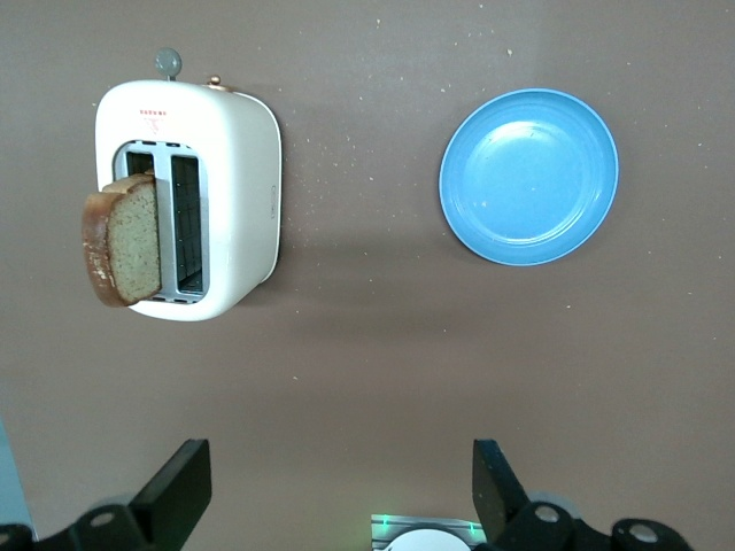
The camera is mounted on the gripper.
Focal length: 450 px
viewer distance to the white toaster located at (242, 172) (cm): 41.1
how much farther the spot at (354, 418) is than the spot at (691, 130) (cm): 14.4
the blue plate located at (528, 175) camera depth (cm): 51.7
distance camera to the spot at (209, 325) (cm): 61.3
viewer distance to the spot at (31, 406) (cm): 67.7
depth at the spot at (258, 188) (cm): 45.9
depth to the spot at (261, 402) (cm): 64.4
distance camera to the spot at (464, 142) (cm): 50.4
